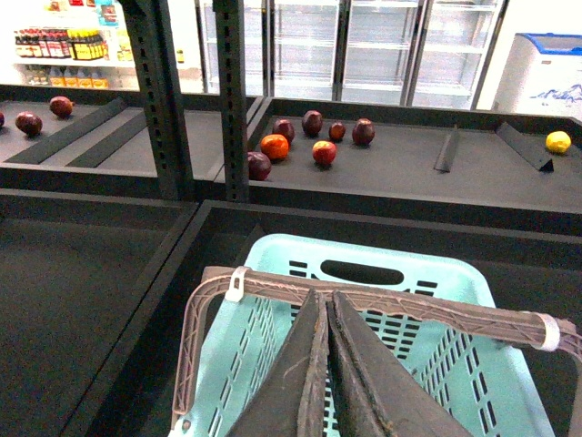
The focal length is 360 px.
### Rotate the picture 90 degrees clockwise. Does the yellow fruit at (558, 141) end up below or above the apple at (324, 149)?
Below.

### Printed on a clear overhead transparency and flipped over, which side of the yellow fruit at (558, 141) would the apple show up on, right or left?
Right.

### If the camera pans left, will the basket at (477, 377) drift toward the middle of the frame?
No.

